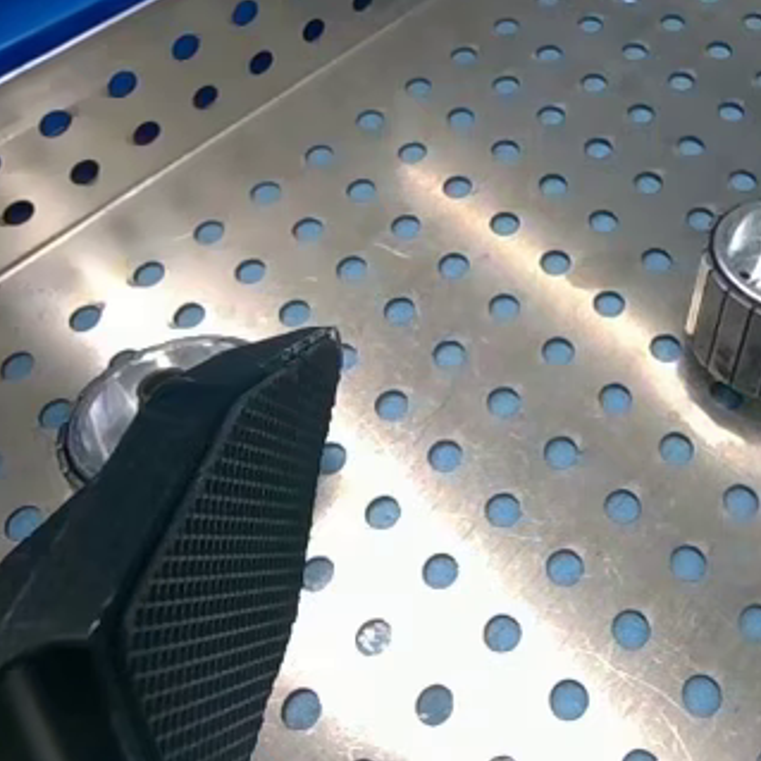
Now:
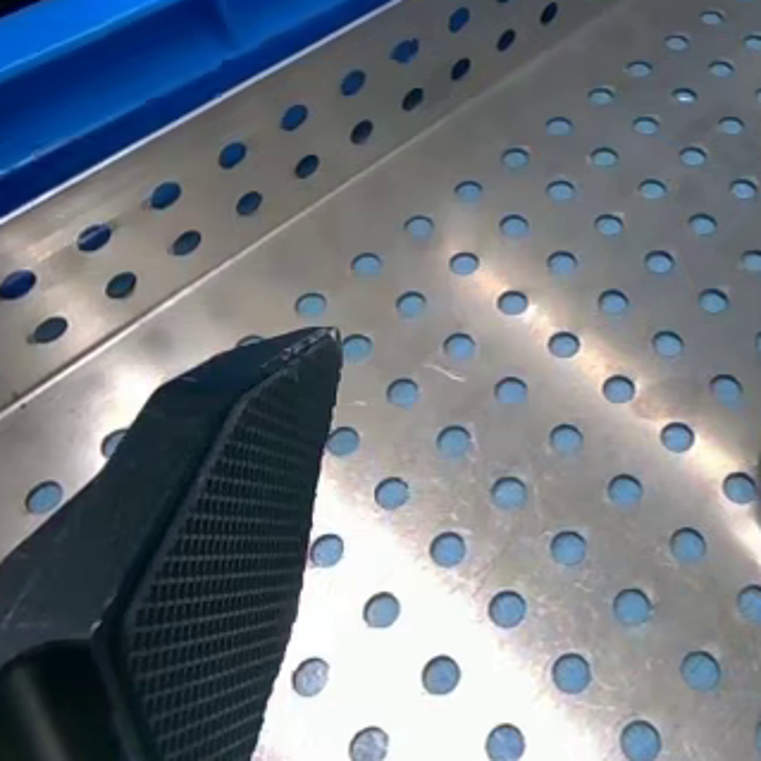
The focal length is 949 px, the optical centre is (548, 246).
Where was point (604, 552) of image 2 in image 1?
[537, 405]
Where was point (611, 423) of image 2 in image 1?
[547, 292]
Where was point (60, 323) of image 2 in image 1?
[27, 206]
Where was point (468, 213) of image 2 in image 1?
[417, 107]
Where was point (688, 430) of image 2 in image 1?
[619, 298]
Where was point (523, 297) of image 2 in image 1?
[468, 181]
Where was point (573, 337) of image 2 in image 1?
[514, 217]
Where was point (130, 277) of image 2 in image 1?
[92, 165]
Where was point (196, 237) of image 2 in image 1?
[155, 128]
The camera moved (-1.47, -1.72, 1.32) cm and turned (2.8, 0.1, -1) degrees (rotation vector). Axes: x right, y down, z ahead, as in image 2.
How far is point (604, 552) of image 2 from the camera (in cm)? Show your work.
Match in image 1: (537, 405)
Lens distortion: small
Corrected for the turn = (537, 405) rotated by (-2.8, -0.1, 1) degrees = (532, 453)
Shift in y = 453 - 552 = -99 px
Pixels from centre = 453 - 246 = 207 px
Depth = (focal length * move down - pixels from centre * move ahead) / shift = (949 * (-1.72) - 207 * 1.32) / (-99) = (-1632.28 - 273.24) / (-99) = -1905.52 / (-99) = 19.2 cm
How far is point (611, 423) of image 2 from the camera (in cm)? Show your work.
Match in image 1: (547, 292)
Lens distortion: small
Corrected for the turn = (547, 292) rotated by (-2.8, -0.1, 1) degrees = (544, 339)
Shift in y = 339 - 423 = -84 px
Pixels from centre = 339 - 246 = 93 px
Depth = (focal length * move down - pixels from centre * move ahead) / shift = (949 * (-1.72) - 93 * 1.32) / (-84) = (-1632.28 - 122.76) / (-84) = -1755.04 / (-84) = 20.9 cm
